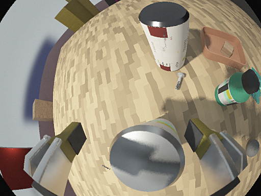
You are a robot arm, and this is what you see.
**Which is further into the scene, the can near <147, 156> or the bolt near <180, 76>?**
bolt

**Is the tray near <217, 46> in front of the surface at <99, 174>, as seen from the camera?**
yes

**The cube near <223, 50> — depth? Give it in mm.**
114

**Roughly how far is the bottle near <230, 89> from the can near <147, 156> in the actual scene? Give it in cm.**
14.3

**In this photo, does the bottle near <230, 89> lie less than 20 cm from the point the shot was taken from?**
yes

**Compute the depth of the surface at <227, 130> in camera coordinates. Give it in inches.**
4.2

